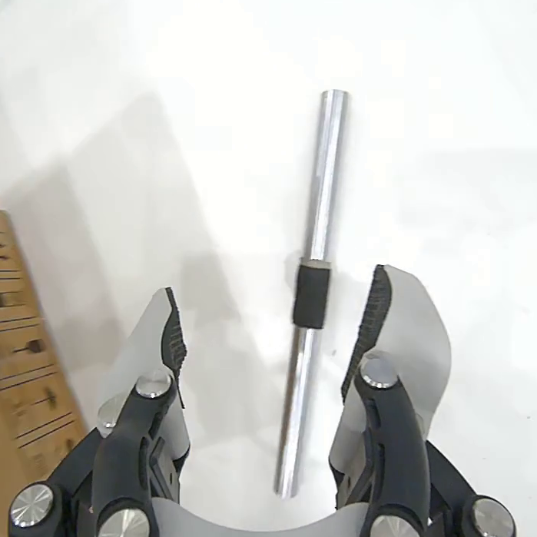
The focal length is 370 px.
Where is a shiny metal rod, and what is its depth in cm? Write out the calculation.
Position in the image: (315, 263)
Opposite edges: (287, 498), (335, 90)
Apparent size = sqrt((335 - 287)^2 + (498 - 90)^2) = 411 px
Actual size: about 22.3 cm
Depth = focal length * actual size / apparent size = 370 * 22.3 / 411 = 20.1 cm
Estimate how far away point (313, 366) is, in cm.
20.3
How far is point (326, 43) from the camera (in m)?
0.193
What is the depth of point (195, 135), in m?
0.222
